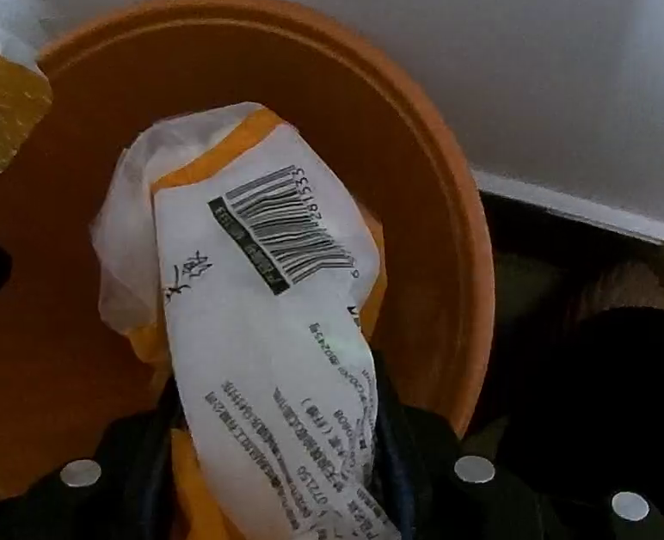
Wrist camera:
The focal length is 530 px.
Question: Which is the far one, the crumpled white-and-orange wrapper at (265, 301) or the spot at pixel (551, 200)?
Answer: spot at pixel (551, 200)

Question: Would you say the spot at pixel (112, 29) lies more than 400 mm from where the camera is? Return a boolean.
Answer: false

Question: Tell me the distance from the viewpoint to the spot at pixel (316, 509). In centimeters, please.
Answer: 7.9

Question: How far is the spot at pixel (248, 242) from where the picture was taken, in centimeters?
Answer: 10.0

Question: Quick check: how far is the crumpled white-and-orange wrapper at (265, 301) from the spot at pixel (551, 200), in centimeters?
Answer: 26.1

